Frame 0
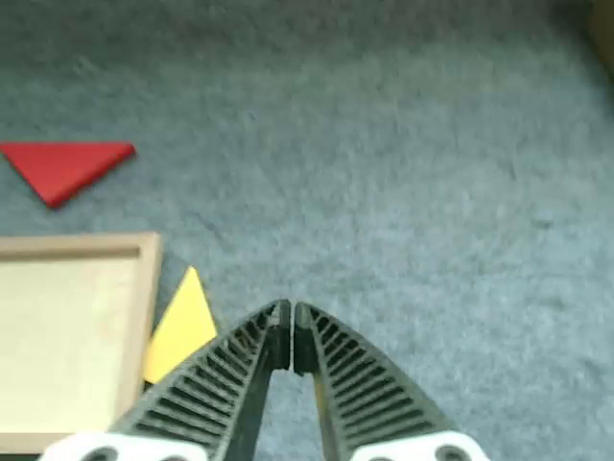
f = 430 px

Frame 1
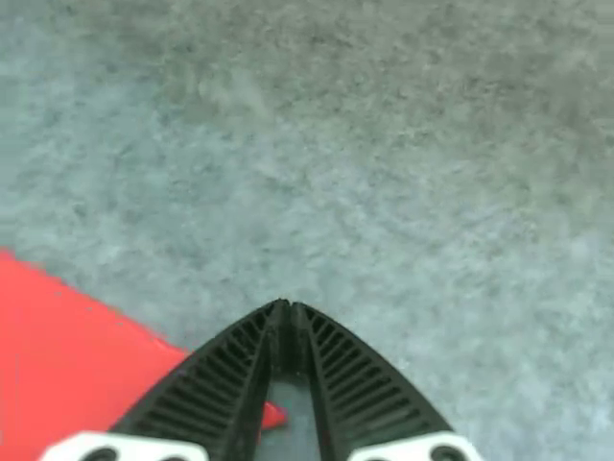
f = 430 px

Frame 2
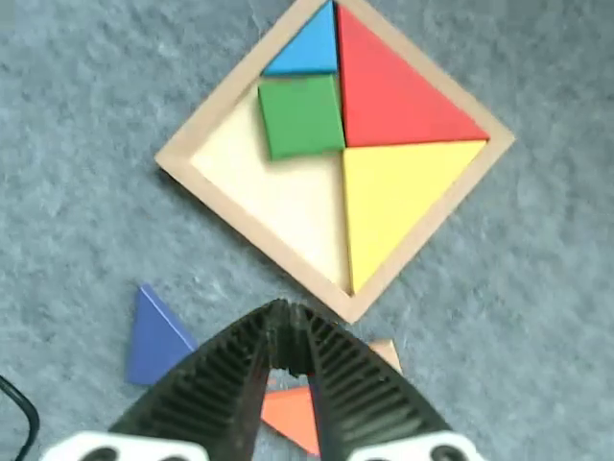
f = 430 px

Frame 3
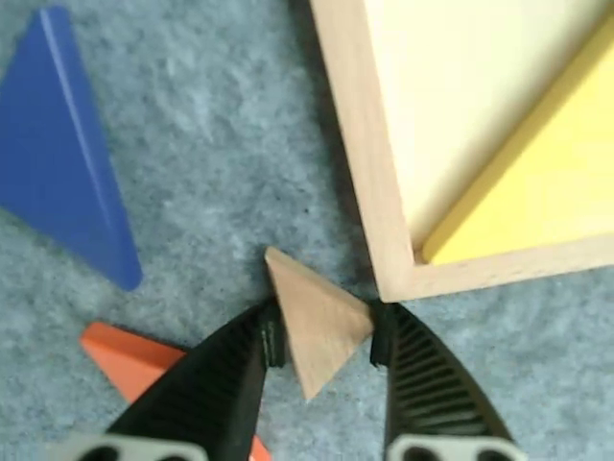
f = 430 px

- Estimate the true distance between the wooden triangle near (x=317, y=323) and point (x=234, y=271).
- 2.6 centimeters.
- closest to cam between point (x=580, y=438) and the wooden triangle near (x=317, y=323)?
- The wooden triangle near (x=317, y=323).
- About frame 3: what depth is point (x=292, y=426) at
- 14.1 centimeters.
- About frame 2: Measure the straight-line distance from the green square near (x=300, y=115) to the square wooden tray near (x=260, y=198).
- 4.2 centimeters.
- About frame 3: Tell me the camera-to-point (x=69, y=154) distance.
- 9.4 centimeters.
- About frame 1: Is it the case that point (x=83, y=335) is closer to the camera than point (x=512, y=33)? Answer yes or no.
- Yes.
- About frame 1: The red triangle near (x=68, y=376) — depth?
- 10.8 centimeters.
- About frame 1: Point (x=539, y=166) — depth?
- 14.5 centimeters.
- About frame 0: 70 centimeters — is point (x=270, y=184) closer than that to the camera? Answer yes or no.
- Yes.
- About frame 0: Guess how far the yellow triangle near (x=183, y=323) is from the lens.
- 25.5 centimeters.
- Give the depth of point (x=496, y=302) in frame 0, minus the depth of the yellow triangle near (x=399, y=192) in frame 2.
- 5.7 centimeters.
